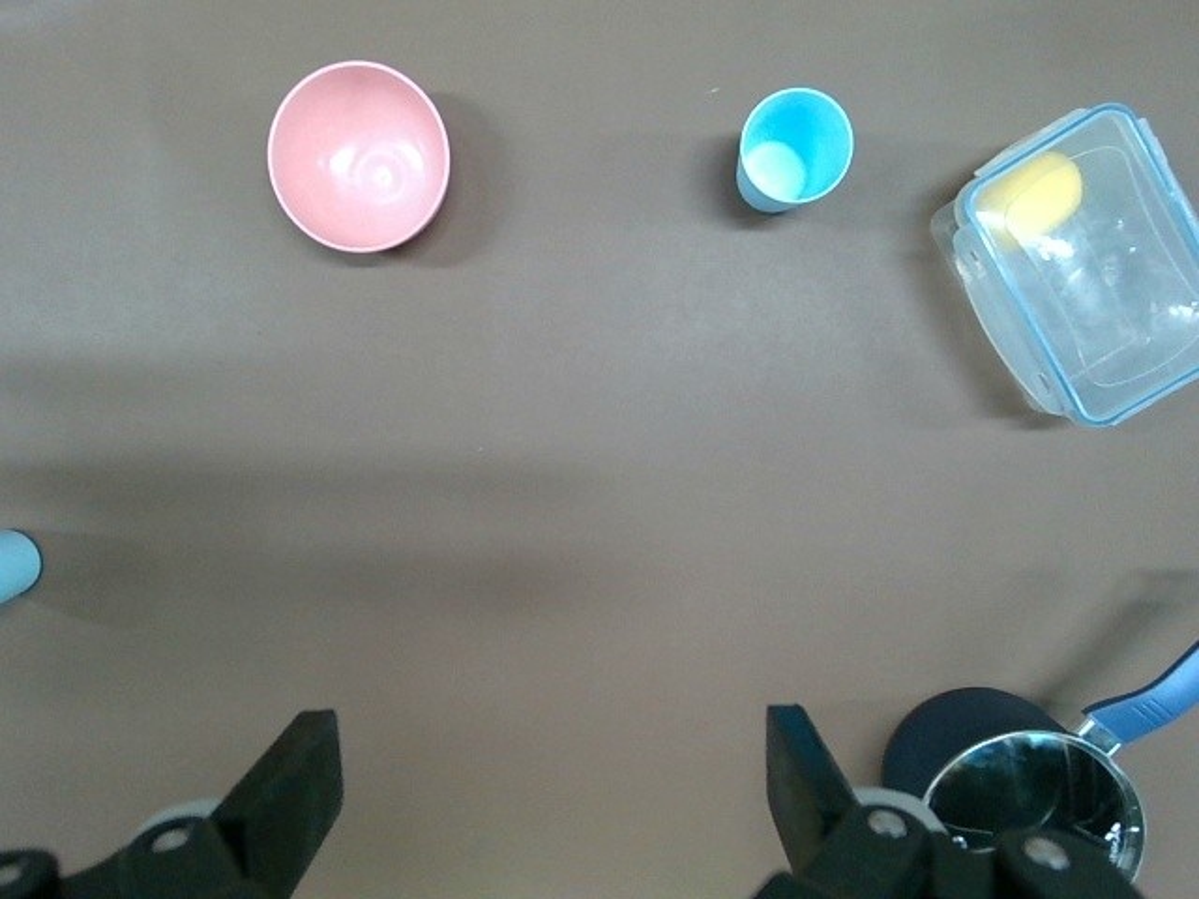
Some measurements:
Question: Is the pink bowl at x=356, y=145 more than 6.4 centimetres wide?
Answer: yes

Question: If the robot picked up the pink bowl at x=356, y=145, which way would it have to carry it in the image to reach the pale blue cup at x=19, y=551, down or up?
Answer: down

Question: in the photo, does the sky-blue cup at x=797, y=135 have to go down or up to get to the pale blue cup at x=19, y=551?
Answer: down

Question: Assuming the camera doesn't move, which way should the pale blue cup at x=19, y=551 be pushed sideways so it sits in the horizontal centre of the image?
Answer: right

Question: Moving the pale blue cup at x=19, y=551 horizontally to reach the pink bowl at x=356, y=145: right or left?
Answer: right

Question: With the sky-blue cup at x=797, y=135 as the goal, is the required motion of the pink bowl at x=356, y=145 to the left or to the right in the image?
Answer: right

